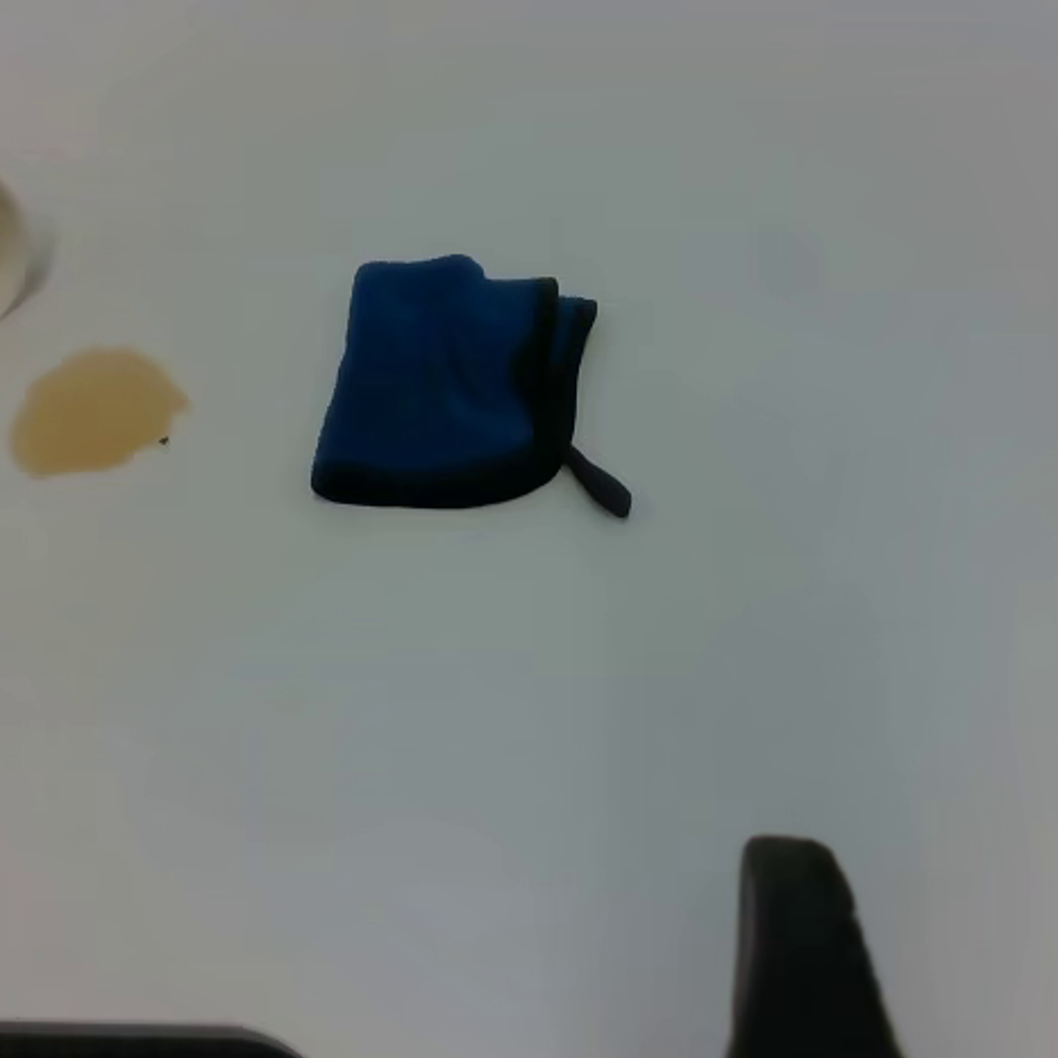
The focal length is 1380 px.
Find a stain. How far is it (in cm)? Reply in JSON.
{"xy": [107, 402], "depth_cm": 60.3}
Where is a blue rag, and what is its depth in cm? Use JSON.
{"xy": [450, 414], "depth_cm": 58.0}
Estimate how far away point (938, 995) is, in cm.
45.6
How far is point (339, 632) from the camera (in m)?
0.538
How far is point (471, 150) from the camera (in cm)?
67.7
